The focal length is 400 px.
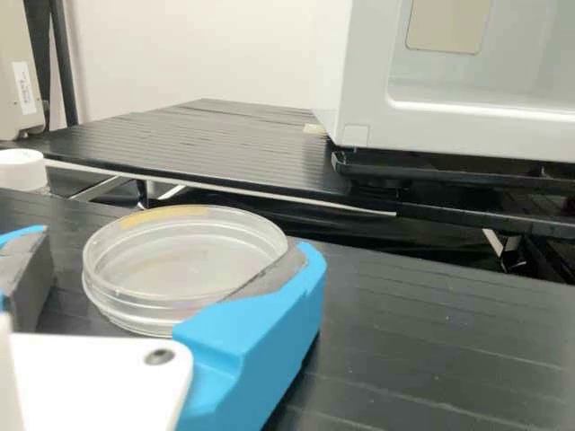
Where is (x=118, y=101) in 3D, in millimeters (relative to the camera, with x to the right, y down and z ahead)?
(-436, -294, 1051)

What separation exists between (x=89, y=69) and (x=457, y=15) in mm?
899

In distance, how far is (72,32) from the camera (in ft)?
3.295

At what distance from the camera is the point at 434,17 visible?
50.5 centimetres

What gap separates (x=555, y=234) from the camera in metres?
0.303

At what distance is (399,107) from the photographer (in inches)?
11.98

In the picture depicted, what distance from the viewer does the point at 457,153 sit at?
1.025 feet

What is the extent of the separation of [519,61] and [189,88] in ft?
2.398

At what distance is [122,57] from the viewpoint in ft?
3.297

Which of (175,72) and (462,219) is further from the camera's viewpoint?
(175,72)

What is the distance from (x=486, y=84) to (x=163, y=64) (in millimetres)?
750

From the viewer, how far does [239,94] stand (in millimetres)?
975

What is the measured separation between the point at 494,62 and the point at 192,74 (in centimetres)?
69.4

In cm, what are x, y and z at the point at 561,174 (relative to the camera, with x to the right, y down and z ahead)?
(21.7, -3.2, 32.2)

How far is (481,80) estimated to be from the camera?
20.64 inches

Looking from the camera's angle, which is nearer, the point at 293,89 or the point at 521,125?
the point at 521,125

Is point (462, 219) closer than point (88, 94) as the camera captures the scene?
Yes

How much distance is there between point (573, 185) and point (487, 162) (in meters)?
0.065

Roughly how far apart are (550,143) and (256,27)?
75.7 cm

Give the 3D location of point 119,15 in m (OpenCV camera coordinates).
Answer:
(-0.396, -0.472, 0.965)

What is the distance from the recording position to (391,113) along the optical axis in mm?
305
